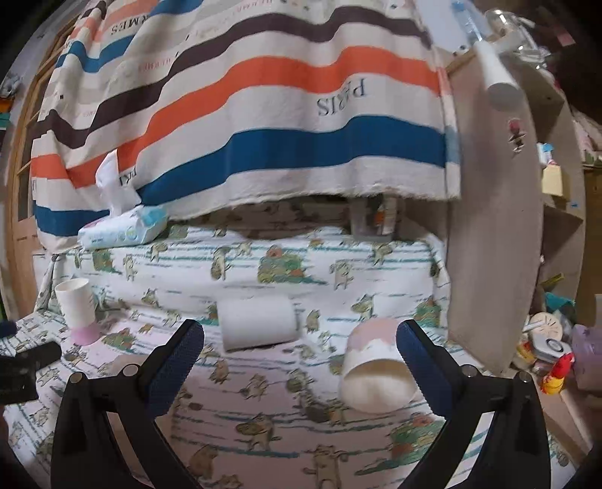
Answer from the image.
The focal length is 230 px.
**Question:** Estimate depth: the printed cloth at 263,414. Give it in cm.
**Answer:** 19.7 centimeters

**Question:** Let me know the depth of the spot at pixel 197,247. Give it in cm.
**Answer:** 36.4 centimeters

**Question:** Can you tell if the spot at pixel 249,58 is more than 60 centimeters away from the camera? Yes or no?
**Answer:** No

